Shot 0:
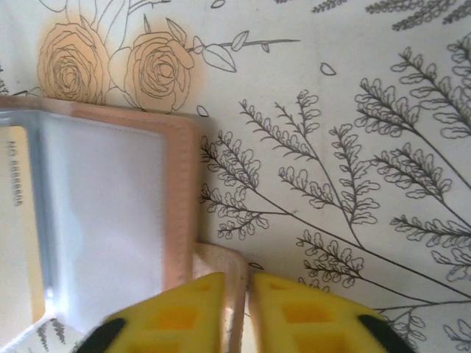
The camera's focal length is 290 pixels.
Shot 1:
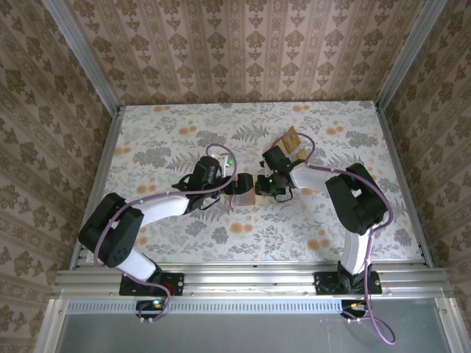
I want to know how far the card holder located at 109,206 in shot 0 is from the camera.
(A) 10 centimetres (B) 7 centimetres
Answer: (A)
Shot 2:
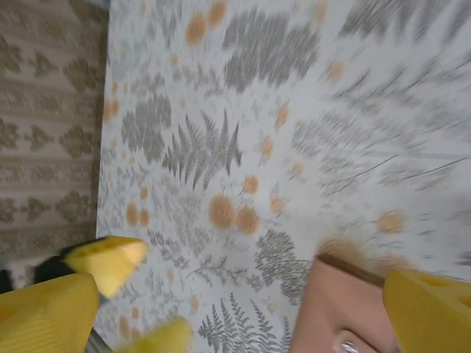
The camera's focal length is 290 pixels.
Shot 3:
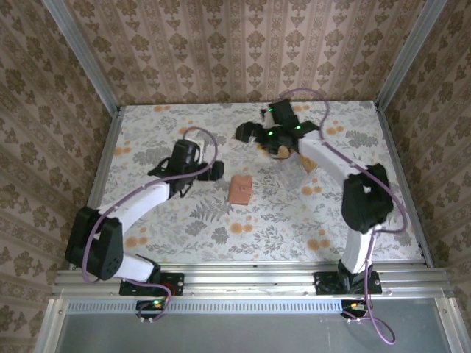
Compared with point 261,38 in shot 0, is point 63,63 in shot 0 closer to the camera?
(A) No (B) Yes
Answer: (A)
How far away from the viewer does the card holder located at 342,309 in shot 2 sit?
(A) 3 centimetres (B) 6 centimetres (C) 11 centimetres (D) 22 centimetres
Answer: (D)
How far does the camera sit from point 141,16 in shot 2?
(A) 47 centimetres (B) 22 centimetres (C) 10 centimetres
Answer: (A)
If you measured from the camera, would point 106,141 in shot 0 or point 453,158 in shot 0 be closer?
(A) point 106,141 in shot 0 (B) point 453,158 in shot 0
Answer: (B)
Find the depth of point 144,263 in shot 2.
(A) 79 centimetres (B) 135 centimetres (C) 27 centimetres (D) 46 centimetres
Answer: (D)
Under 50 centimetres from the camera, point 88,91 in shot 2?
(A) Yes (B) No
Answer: (B)
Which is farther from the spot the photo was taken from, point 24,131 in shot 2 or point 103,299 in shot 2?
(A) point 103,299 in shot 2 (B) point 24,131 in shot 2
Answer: (B)
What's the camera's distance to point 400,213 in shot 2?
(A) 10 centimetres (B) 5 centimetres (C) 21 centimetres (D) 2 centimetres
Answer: (C)
